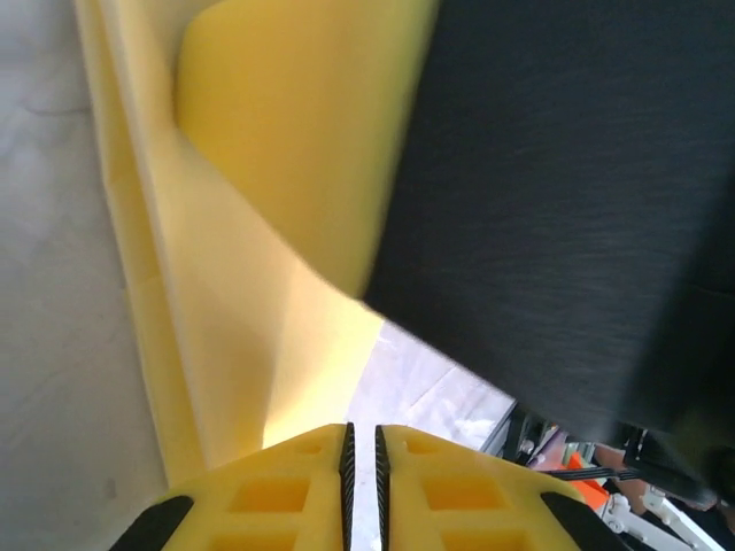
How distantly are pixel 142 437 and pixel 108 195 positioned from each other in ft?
0.136

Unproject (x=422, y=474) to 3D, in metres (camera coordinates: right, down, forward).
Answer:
(0.009, 0.030, 0.068)

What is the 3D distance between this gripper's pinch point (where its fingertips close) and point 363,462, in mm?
61

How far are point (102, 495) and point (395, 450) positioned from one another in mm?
48

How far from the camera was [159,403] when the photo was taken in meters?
0.076

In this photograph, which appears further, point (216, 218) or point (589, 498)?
point (589, 498)

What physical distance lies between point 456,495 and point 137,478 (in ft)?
0.178

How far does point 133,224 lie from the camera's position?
64 millimetres

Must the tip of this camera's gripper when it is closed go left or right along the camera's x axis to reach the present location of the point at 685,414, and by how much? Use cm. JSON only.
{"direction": "right", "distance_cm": 4.0}

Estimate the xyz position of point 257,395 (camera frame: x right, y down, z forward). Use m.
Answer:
(-0.022, 0.025, 0.096)

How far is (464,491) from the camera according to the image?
71mm

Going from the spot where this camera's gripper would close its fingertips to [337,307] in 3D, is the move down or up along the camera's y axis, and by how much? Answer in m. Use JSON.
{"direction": "up", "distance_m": 0.028}

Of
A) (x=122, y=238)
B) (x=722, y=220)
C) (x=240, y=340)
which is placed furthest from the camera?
(x=240, y=340)

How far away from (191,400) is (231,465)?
0.017m

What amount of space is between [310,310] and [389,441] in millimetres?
35

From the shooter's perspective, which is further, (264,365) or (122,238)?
(264,365)

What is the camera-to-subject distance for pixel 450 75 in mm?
39

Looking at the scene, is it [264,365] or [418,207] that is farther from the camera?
[264,365]

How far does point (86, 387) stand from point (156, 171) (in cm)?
3.3

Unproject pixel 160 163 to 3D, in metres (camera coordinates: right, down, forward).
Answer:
(-0.029, -0.016, 0.065)

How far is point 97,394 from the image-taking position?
2.64 inches

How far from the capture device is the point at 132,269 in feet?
0.216

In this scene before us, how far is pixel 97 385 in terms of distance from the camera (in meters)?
0.067

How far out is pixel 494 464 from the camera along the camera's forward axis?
0.071 meters

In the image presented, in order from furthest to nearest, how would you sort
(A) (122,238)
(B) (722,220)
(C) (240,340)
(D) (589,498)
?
(D) (589,498) > (C) (240,340) > (A) (122,238) > (B) (722,220)

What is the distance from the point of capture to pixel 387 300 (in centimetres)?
4.7

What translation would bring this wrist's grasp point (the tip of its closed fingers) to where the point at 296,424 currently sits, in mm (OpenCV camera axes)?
(-17, 1, 18)
